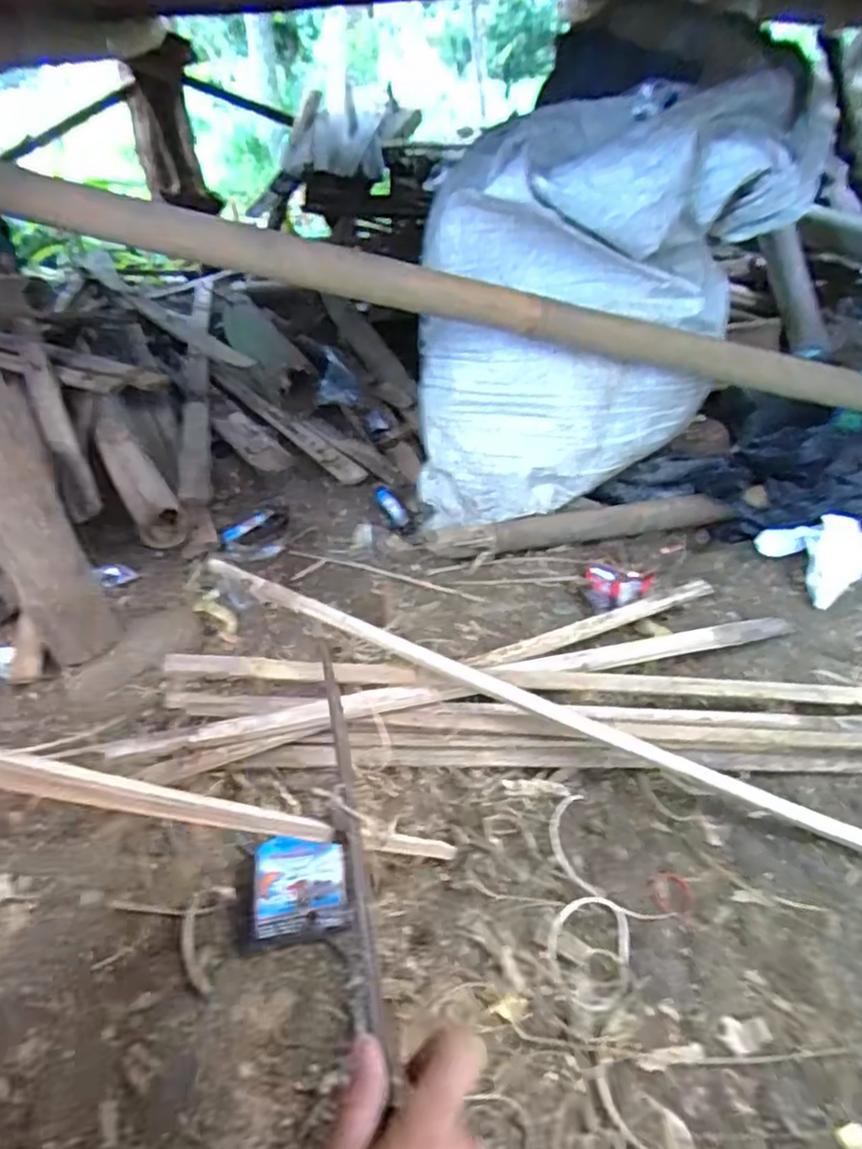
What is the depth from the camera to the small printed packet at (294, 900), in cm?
52.3
